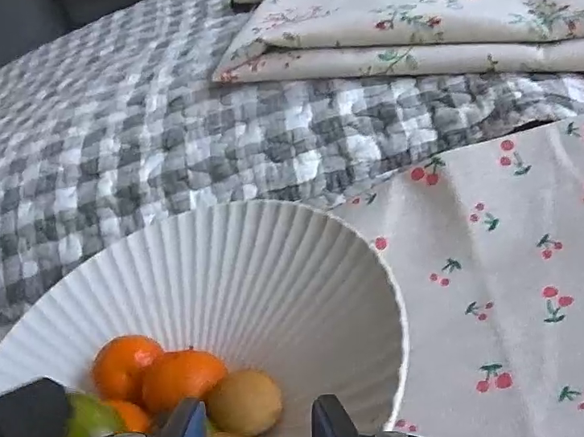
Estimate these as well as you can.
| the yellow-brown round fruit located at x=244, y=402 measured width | 2.6 centimeters |
